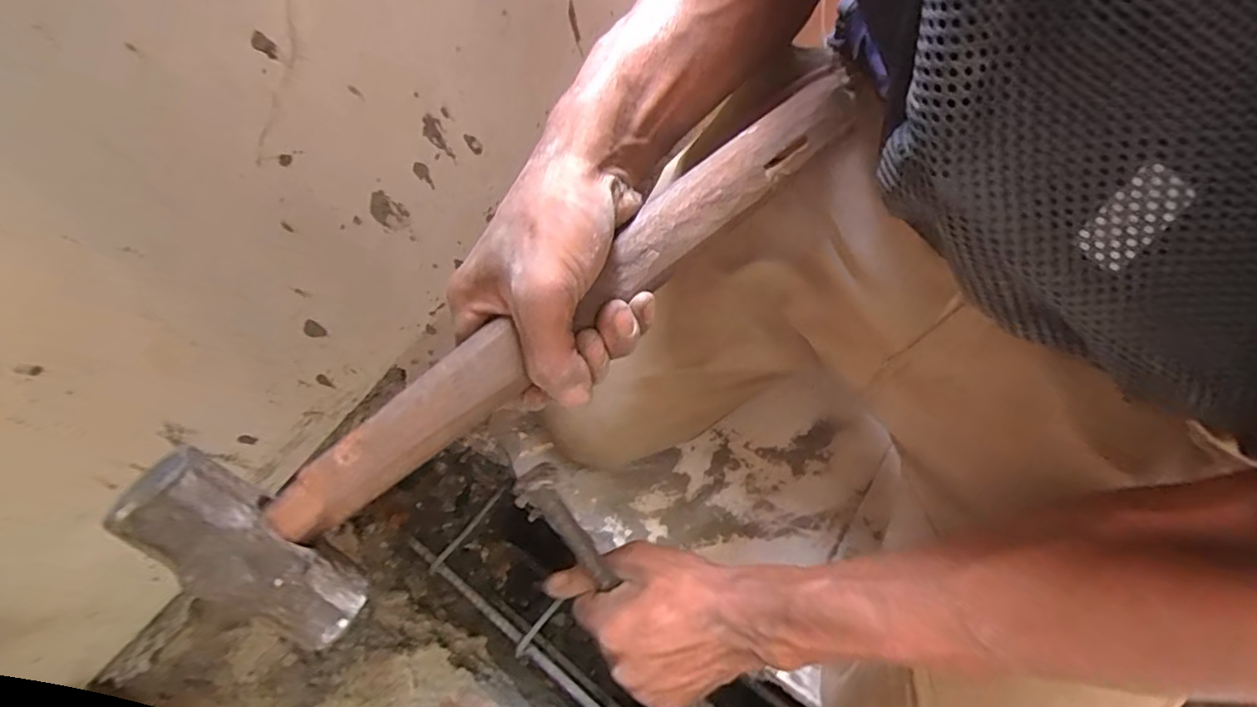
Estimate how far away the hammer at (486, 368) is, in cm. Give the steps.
Edges: (118, 538), (854, 104)
True span across the line of sight ≈ 42.5 cm
Apparent span = √((854 - 118)² + (538 - 104)²) = 854 px
Focal length ≈ 570 px
Distance = focal length · true span / apparent span = 570 · 42.5 / 854 = 28.4 cm
